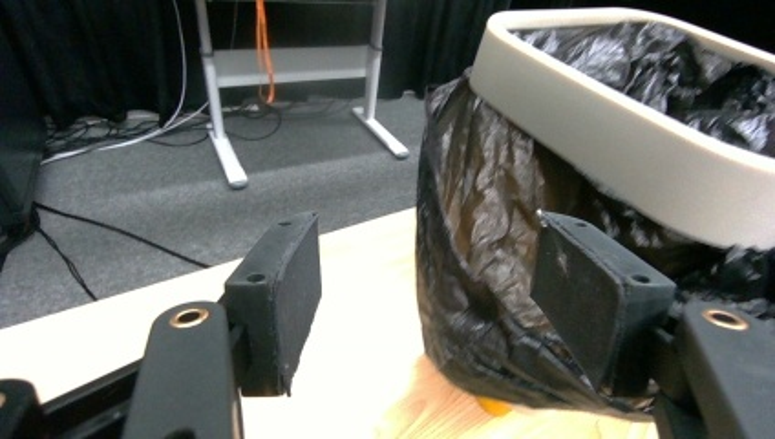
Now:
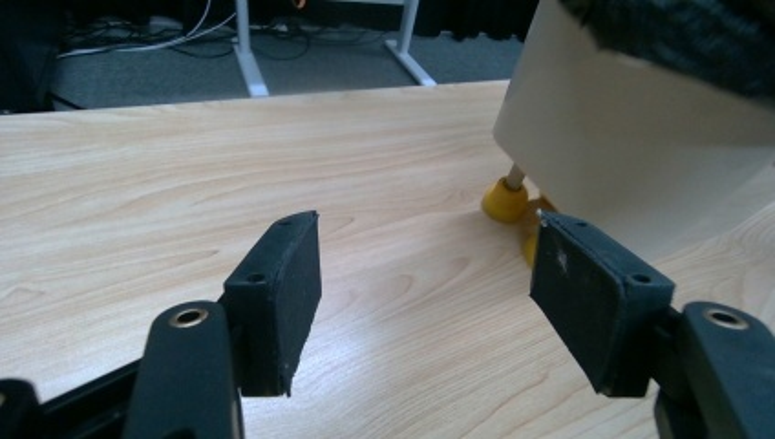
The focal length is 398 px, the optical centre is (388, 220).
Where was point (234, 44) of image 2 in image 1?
[209, 130]
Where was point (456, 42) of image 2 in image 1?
[418, 101]
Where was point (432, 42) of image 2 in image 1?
[396, 104]
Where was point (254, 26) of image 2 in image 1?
[226, 109]
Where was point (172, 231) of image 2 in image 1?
hidden
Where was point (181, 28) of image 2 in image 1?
[158, 119]
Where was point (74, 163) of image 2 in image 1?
[90, 361]
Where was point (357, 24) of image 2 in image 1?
[324, 95]
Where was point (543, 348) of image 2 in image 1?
out of view
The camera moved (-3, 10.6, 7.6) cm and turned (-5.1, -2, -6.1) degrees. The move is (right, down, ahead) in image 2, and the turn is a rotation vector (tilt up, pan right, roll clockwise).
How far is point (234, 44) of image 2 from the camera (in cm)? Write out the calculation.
Same point in image 1: (209, 130)
Lens distortion: small
Corrected for the turn = (209, 130) rotated by (5.1, 2, 6.1) degrees = (233, 75)
Parallax in y = 75 - 44 = 31 px
Pixels from centre = 75 - 220 = -145 px
Depth = (focal length × move down - pixels from centre × move ahead) / parallax = (398 × 10.6 - (-145) × 7.6) / 31 = (4218.8 - (-1102)) / 31 = 5320.8 / 31 = 171.6 cm
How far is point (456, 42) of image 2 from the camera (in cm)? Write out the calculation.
Same point in image 1: (418, 101)
Lens distortion: small
Corrected for the turn = (418, 101) rotated by (5.1, 2, 6.1) degrees = (448, 66)
Parallax in y = 66 - 42 = 24 px
Pixels from centre = 66 - 220 = -154 px
Depth = (focal length × move down - pixels from centre × move ahead) / parallax = (398 × 10.6 - (-154) × 7.6) / 24 = (4218.8 - (-1170.4)) / 24 = 5389.2 / 24 = 224.5 cm
